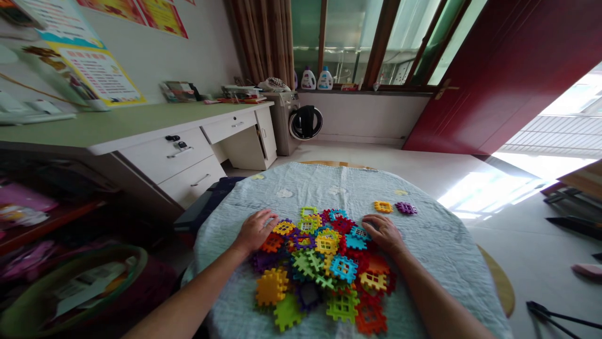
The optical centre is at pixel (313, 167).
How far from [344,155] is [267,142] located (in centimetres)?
100.7

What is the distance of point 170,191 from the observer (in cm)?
57.6

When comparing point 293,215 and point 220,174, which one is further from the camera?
point 220,174

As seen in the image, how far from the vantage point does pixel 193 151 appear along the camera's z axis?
2.044ft

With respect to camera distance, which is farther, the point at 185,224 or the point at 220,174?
the point at 220,174

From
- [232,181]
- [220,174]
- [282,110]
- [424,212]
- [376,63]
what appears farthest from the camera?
[376,63]

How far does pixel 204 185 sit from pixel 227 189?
23.8 centimetres

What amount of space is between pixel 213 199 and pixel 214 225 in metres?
0.16

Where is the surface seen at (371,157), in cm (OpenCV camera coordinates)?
(74.7, -17.3, 189.1)

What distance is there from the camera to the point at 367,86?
5.895 feet

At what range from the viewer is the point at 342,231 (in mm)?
412

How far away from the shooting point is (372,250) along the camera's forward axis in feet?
1.19

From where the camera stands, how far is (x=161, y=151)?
51.6cm

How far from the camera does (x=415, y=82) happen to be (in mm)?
1724

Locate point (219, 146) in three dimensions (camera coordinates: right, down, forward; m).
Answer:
(-0.833, -0.242, 1.295)

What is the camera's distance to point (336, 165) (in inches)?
30.26

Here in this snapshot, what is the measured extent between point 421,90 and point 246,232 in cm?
233.2

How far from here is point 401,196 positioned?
583 millimetres

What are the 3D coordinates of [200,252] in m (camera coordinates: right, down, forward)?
(-0.271, 0.274, 0.351)

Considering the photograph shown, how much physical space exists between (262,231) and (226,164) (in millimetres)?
1468

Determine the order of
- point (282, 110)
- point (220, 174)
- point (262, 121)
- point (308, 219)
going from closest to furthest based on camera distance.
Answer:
point (308, 219)
point (220, 174)
point (262, 121)
point (282, 110)

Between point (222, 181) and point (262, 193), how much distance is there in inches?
8.73

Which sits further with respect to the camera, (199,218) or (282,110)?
(282,110)
